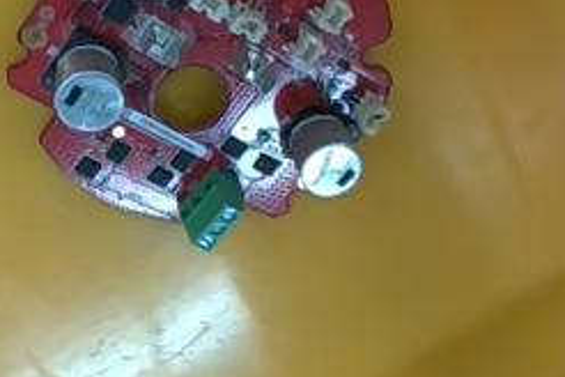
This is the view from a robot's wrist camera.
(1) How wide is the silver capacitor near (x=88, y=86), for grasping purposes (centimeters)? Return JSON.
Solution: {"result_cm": 1.5}
